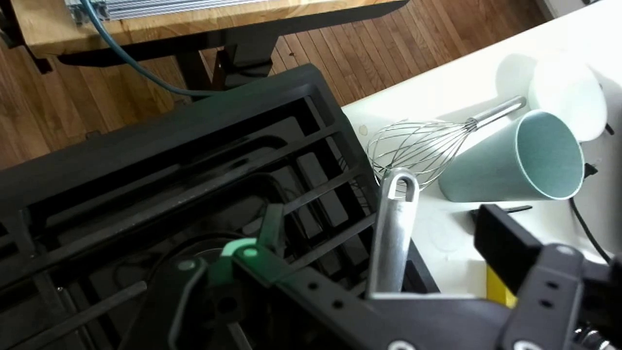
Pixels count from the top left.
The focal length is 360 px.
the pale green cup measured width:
7.6 cm
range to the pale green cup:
34.4 cm
